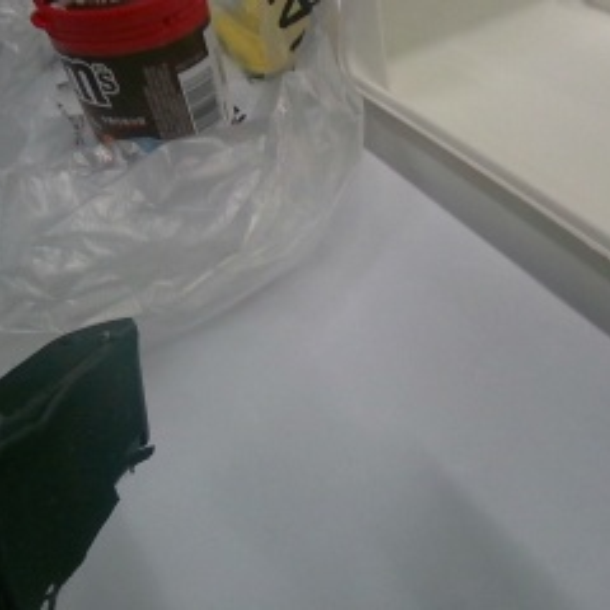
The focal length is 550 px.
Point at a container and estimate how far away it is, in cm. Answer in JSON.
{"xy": [135, 47], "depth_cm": 20.6}
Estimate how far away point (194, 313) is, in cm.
17.1
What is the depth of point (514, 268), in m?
0.204
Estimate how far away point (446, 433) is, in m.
0.163
